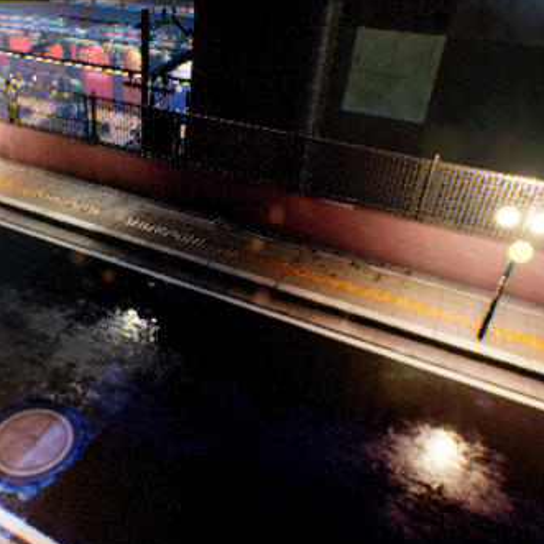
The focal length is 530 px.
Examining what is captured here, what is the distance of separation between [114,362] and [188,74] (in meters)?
31.0

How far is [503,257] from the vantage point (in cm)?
1030

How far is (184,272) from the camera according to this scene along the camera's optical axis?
1025 cm

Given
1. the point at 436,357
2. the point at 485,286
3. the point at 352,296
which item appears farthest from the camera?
the point at 485,286

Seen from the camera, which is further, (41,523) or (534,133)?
(534,133)

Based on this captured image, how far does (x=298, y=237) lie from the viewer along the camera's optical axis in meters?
11.5

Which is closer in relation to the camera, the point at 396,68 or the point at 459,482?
the point at 459,482

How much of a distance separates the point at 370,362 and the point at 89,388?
14.4 ft

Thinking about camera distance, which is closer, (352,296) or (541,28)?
(352,296)

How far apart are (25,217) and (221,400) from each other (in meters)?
6.81

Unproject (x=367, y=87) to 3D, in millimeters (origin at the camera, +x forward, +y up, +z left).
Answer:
(20393, 6968, -3413)

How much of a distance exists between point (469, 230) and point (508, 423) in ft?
11.6

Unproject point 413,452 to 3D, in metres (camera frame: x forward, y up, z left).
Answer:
(7.42, -2.34, -1.76)

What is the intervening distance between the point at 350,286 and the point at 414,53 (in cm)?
1262

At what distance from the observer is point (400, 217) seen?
420 inches

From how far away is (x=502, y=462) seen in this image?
7544 millimetres

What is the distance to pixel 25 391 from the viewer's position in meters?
7.09

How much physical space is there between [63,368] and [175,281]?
297 centimetres

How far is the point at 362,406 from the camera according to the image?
26.1 feet

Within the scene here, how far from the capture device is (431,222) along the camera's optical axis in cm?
1037

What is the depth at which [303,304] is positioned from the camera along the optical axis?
387 inches

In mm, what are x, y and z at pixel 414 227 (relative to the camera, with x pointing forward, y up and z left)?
(10553, 874, -2598)

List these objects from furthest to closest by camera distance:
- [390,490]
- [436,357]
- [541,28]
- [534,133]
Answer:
1. [534,133]
2. [541,28]
3. [436,357]
4. [390,490]
